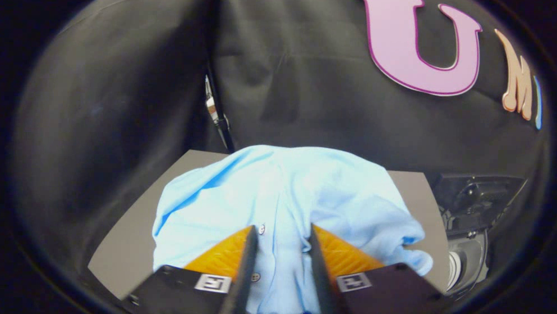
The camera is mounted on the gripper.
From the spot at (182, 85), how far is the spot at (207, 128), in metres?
0.134 m
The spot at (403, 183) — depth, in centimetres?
20.4 cm
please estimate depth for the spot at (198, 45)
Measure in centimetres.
28.4 cm
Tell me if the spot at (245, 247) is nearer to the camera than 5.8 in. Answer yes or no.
Yes
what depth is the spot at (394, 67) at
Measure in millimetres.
271 mm
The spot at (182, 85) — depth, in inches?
11.8 in
